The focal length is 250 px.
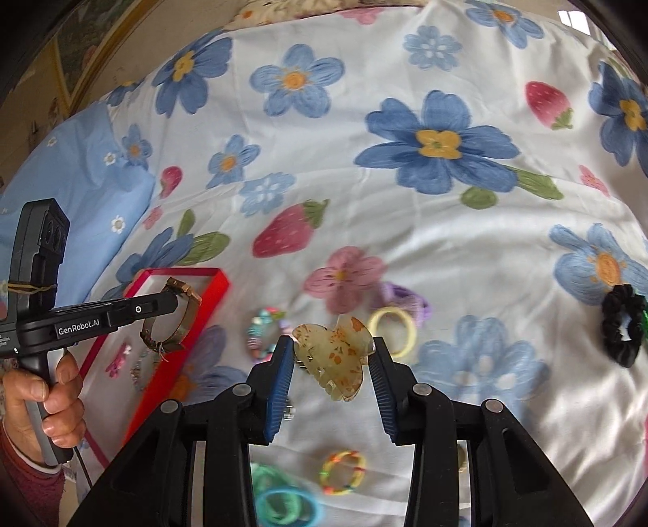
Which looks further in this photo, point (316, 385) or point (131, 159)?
point (131, 159)

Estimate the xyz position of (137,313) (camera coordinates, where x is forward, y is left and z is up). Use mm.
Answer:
(157, 156, -29)

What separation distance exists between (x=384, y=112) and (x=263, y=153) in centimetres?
25.3

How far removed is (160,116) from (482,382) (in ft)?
2.606

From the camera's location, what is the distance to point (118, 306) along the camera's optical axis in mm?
137

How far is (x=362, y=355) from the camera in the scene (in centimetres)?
11.4

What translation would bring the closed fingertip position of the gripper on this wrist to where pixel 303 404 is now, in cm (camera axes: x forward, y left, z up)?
(3.8, 1.9, -5.7)

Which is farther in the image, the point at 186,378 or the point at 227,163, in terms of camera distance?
the point at 227,163

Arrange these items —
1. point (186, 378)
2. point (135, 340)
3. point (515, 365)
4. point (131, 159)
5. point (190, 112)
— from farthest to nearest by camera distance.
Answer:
point (131, 159) → point (190, 112) → point (135, 340) → point (186, 378) → point (515, 365)

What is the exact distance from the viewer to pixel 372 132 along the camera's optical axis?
397 millimetres

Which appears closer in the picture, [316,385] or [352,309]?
[316,385]

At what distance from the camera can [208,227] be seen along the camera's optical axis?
416 mm

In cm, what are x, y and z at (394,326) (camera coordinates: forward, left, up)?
(18.9, -5.1, -3.8)

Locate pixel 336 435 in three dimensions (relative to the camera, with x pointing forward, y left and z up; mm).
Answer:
(143, -5, -106)

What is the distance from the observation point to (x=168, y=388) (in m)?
0.201

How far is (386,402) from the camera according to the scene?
0.080m

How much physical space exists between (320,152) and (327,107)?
9.3cm

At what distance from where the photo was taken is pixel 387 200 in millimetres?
297

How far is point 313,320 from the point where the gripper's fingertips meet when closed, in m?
0.092

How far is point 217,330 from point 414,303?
20.2 cm

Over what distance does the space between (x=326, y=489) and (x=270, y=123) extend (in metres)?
0.554

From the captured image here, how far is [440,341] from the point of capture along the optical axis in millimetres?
169

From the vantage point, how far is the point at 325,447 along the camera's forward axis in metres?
0.138

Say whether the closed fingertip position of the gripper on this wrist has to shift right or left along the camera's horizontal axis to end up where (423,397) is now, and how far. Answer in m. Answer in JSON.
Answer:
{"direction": "right", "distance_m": 0.030}

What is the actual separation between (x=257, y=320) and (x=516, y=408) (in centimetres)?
23.5

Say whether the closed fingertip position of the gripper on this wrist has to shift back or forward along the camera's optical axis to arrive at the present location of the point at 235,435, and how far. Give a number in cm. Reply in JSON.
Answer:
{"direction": "back", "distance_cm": 7.4}

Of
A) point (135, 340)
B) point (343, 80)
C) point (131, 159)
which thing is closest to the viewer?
point (135, 340)
